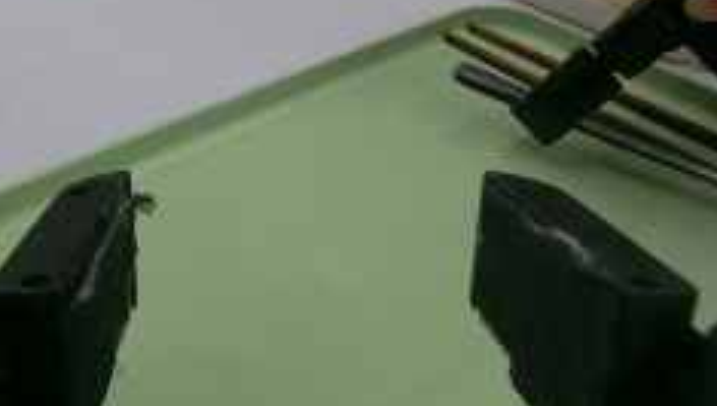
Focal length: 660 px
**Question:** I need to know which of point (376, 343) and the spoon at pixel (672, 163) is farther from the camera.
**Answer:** The spoon at pixel (672, 163).

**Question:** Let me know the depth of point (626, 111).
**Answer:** About 35.3 cm.

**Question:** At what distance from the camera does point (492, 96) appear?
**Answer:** About 31.6 cm.

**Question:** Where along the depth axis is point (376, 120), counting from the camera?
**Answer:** About 31.8 cm.

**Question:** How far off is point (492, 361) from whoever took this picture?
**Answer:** About 22.3 cm.

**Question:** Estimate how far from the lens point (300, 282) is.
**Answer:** About 23.5 cm.

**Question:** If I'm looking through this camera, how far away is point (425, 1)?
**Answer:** About 43.5 cm.

